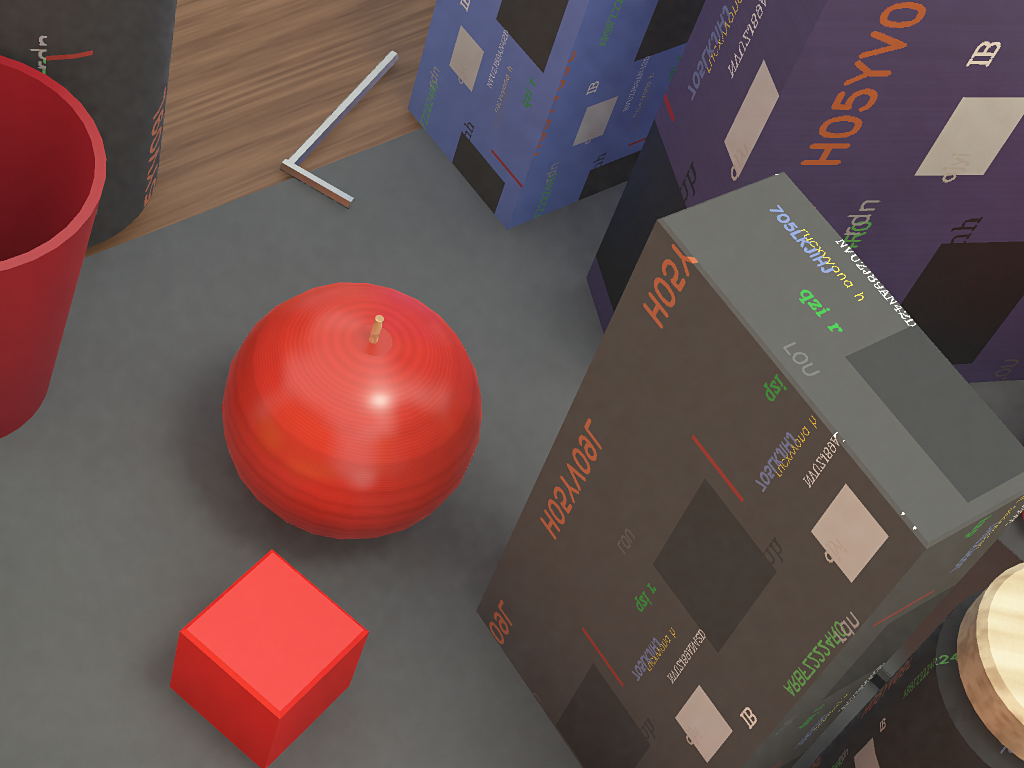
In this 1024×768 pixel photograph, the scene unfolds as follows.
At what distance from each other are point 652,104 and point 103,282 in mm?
204

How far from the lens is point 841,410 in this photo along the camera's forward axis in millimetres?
366

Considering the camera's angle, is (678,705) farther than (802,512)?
Yes

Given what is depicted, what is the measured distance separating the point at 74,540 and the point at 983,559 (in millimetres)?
298

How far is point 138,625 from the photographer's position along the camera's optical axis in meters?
0.503

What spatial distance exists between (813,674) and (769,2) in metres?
0.192

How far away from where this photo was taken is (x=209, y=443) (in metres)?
0.545

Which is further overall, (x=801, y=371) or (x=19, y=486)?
(x=19, y=486)

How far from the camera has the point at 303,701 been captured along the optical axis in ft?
1.537

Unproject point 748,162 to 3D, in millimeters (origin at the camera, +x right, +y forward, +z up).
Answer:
(69, 499, 64)

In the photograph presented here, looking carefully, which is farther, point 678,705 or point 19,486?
point 19,486

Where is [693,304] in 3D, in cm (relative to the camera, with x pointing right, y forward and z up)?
(4.1, 38.6, 1.8)

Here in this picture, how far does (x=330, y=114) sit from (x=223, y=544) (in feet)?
0.616

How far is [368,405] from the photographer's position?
0.485 m

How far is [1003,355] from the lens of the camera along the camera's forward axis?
2.057 feet

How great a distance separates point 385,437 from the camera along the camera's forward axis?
0.486 metres

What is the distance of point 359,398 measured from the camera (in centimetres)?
48.5
